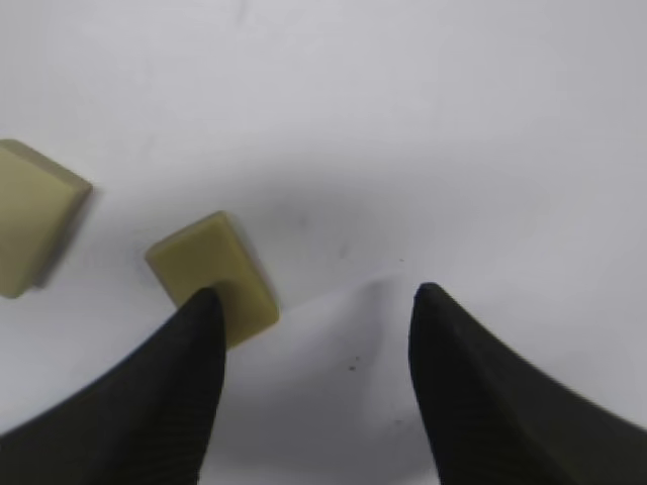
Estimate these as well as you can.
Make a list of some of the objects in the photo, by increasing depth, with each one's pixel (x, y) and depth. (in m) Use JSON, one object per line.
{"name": "yellow rectangular block", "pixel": [38, 196], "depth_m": 0.115}
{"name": "yellow rectangular block", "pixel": [209, 253], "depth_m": 0.120}

